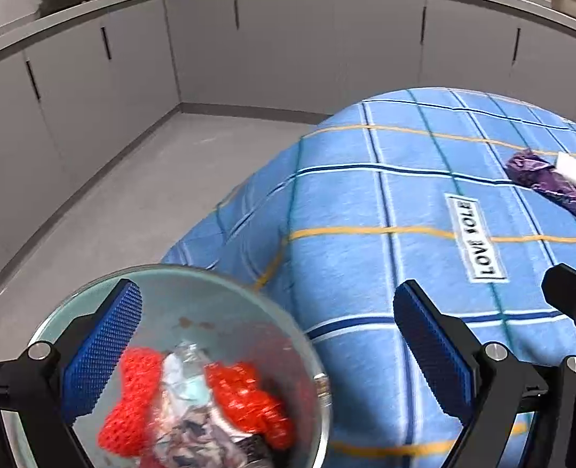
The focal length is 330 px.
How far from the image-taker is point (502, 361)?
0.067 metres

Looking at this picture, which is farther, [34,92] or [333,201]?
[34,92]

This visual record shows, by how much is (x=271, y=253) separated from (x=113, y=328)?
200 mm

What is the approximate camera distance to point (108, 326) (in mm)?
87

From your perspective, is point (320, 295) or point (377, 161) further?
point (377, 161)

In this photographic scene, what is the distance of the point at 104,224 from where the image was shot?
1134mm

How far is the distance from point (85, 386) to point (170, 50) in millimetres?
1771

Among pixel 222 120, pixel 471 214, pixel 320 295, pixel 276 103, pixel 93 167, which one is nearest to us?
pixel 320 295

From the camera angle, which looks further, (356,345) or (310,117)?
(310,117)

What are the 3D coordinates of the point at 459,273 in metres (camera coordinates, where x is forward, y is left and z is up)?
(0.213, -0.123, -0.031)

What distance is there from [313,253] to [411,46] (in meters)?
1.299

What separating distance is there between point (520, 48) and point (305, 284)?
1456 mm

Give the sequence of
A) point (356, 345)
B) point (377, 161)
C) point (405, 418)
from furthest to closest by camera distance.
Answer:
point (377, 161) > point (356, 345) > point (405, 418)

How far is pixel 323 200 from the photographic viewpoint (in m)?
0.272

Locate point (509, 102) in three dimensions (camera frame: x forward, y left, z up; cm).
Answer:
(43.1, -37.8, 20.5)

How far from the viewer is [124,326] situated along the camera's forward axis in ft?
0.322

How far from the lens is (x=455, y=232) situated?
0.797ft

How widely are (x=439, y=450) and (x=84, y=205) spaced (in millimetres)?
1436

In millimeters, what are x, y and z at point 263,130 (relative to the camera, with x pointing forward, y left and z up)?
(1576, 117, 512)

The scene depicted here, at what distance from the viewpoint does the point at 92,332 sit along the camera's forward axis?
0.254 ft

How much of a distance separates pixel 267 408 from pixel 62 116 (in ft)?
3.998

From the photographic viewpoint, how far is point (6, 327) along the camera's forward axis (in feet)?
2.541

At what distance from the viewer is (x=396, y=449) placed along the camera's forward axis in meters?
0.135
